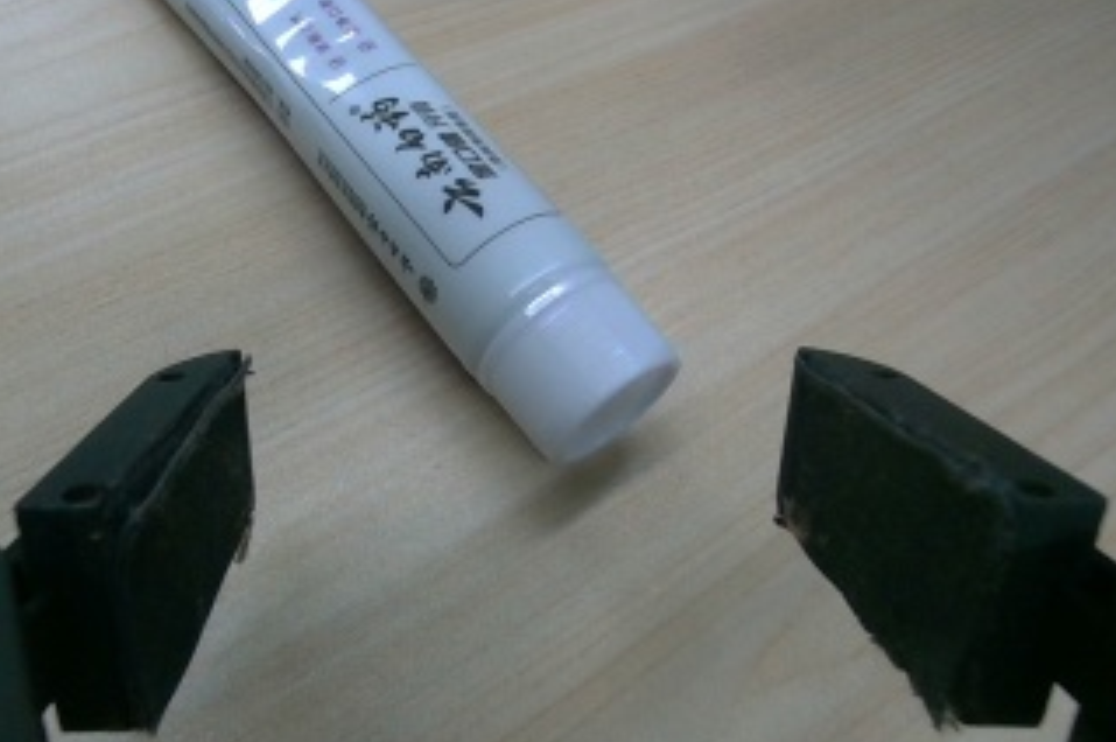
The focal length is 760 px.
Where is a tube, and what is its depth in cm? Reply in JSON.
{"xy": [488, 264], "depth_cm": 12.3}
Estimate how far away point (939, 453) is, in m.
0.07
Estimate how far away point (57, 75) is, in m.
0.17
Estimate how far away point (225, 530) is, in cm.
8.7
